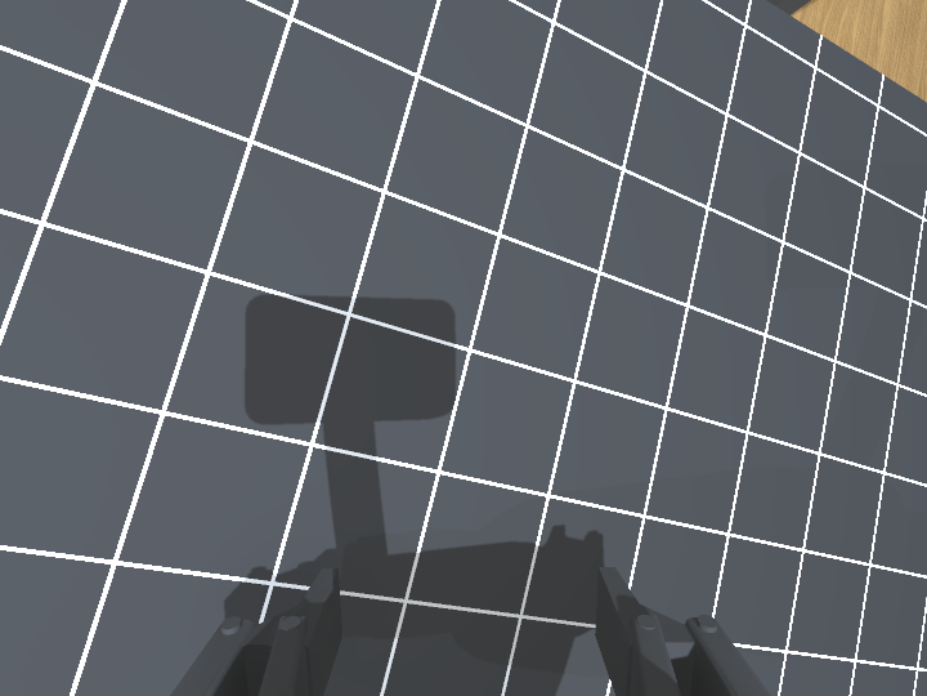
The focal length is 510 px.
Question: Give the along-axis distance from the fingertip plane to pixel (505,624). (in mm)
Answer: ~30 millimetres

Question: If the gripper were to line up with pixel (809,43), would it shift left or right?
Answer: Right

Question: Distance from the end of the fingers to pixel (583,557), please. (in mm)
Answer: ~66 millimetres

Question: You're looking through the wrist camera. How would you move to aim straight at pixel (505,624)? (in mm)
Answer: 14 millimetres right and 32 millimetres down

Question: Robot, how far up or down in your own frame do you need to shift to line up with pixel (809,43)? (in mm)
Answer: 204 millimetres up

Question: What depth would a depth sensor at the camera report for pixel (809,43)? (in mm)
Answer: ~252 millimetres

